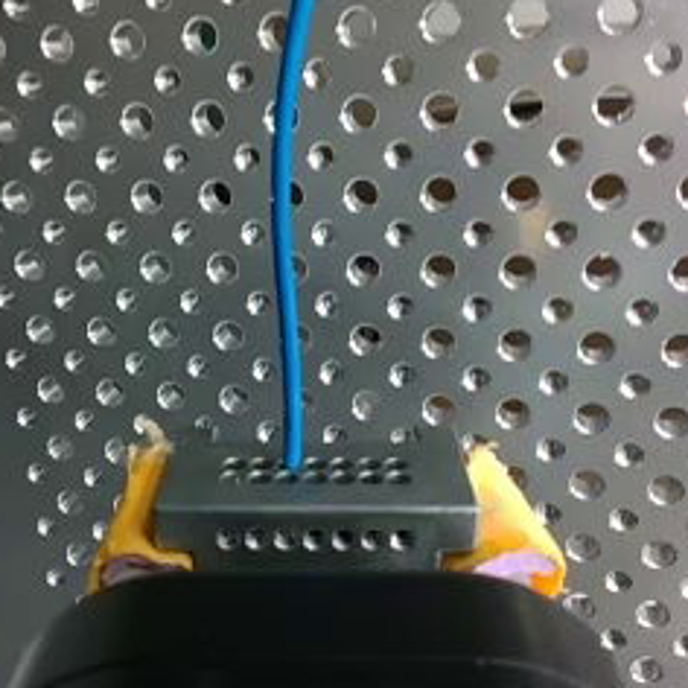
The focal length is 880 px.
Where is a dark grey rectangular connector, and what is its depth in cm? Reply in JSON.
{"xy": [371, 511], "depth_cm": 11.1}
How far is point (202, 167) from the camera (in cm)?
23.4
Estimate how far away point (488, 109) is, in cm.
21.2
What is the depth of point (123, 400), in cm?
26.8
